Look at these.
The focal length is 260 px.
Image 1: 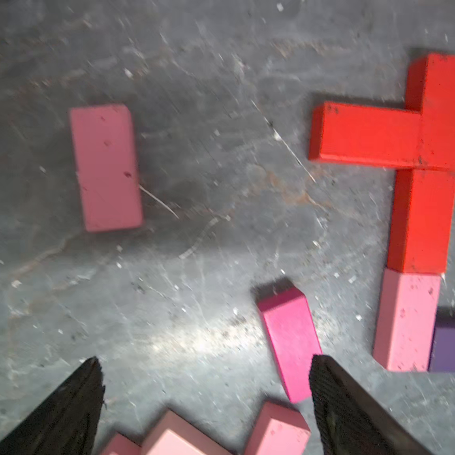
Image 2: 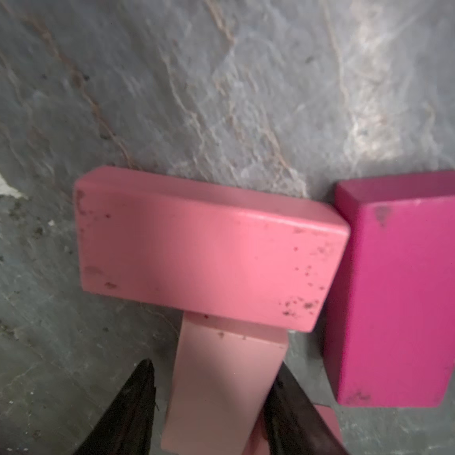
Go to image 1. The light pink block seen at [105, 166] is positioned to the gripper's left.
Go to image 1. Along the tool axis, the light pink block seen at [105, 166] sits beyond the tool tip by 8 cm.
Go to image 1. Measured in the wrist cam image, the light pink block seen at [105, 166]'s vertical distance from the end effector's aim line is 5 cm up.
